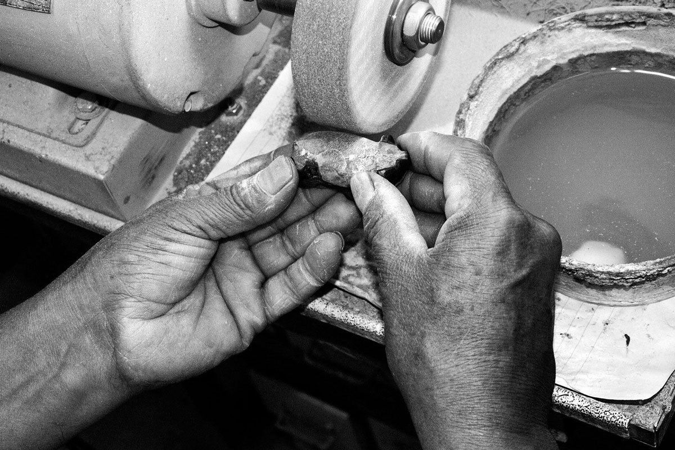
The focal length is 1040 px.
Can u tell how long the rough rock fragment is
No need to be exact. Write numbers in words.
Seventy millimetres
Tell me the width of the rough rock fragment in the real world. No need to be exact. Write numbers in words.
Thirty-four millimetres
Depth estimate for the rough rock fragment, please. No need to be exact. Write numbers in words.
Six hundred twenty-two millimetres
